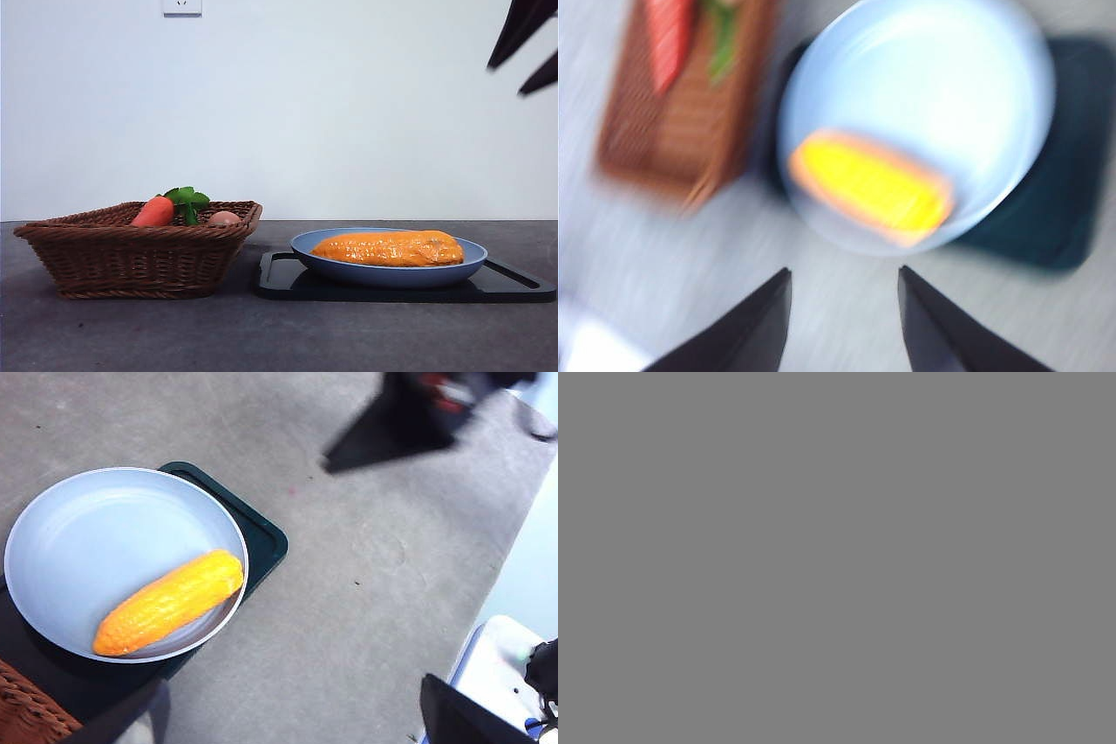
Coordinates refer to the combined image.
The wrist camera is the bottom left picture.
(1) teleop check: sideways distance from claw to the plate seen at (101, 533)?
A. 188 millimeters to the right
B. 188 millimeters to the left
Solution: B
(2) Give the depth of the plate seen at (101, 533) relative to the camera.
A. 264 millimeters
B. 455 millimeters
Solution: B
